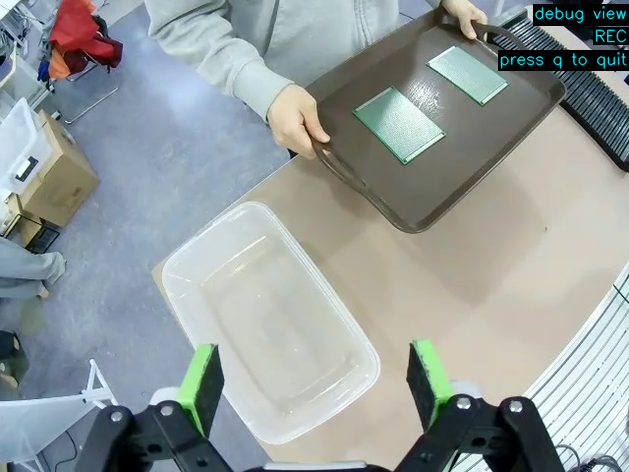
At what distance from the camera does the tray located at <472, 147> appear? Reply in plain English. From where the picture was taken, the tray located at <472, 147> is about 44.7 cm away.
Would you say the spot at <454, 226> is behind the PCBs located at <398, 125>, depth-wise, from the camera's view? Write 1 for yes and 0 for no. 1
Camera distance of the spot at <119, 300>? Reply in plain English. The distance between the lens and the spot at <119, 300> is 155.7 cm.
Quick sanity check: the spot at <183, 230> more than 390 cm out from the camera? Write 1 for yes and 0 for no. 0
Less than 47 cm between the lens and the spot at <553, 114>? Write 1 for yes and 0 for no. 0
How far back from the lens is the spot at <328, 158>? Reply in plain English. The spot at <328, 158> is at a depth of 47.7 cm.
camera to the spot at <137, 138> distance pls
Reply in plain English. From the viewpoint of this photo, the spot at <137, 138> is 182.0 cm away.
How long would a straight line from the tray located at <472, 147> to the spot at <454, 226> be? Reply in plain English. The 3D distance between the tray located at <472, 147> and the spot at <454, 226> comes to 17.1 cm.
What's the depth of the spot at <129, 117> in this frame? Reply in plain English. The photo places the spot at <129, 117> at a depth of 188.3 cm.
